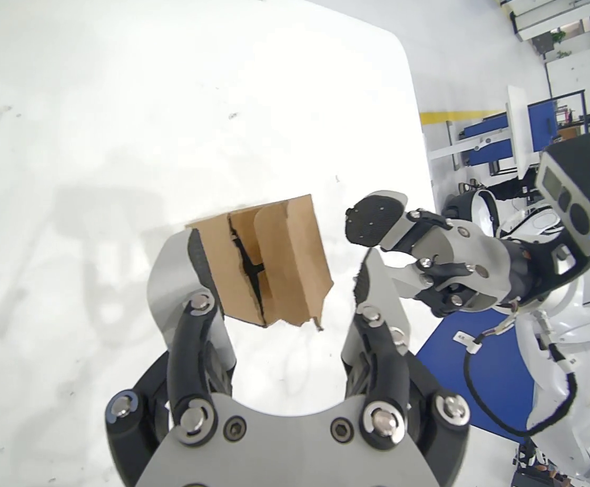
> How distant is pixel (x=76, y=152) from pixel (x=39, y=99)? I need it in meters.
0.041
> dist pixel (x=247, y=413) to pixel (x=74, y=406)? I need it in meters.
0.195
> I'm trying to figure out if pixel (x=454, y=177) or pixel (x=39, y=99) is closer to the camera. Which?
pixel (x=39, y=99)
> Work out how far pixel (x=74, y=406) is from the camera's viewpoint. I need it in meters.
0.161
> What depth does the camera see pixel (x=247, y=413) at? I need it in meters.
0.058
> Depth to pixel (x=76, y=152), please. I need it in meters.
0.171
